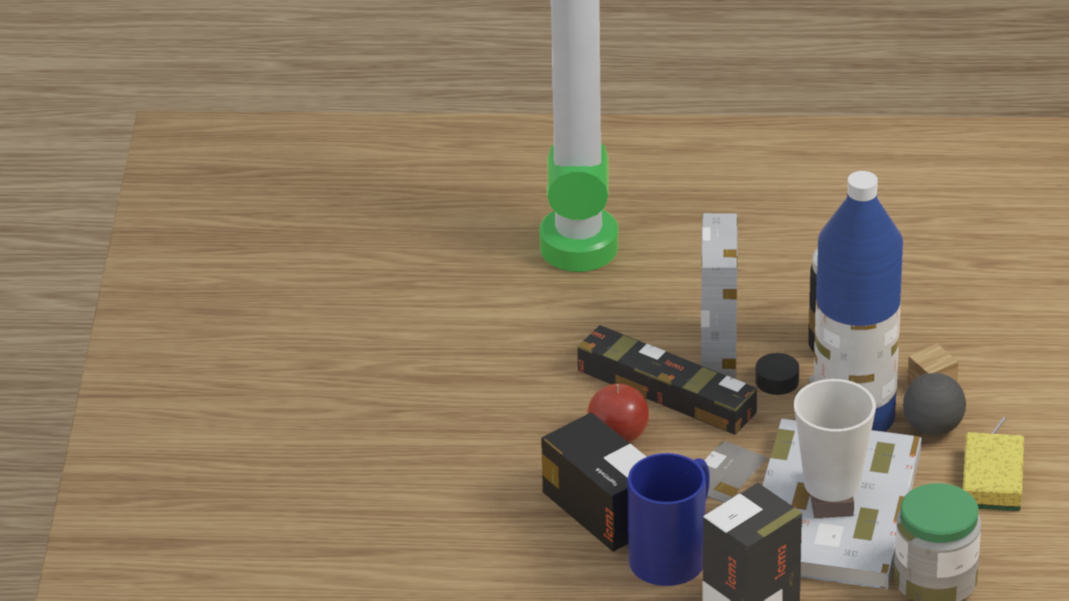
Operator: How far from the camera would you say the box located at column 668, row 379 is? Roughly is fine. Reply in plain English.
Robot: Around 4.3 m.
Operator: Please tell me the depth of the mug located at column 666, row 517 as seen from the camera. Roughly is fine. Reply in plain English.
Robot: Around 4.0 m.
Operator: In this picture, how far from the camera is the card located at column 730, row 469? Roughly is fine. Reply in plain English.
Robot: That's 4.2 m.
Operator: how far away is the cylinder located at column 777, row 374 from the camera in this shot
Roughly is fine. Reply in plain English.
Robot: About 4.3 m.
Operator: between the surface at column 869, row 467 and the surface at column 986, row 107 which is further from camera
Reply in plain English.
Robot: The surface at column 986, row 107 is further away.
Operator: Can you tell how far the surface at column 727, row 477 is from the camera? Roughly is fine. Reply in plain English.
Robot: Roughly 4.2 m from the viewpoint.
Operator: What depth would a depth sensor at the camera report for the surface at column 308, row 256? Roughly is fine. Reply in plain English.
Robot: Approximately 4.5 m.
